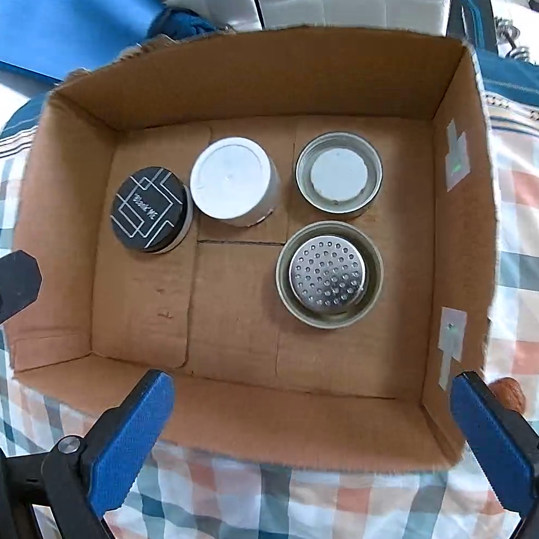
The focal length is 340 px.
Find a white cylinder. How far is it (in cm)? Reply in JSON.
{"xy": [233, 177], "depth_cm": 24.1}
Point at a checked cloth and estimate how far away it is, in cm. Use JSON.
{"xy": [314, 534], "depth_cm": 25.2}
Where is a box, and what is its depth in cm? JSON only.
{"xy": [266, 387], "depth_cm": 26.6}
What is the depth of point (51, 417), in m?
0.299
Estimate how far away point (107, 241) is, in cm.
29.2
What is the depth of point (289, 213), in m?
0.272
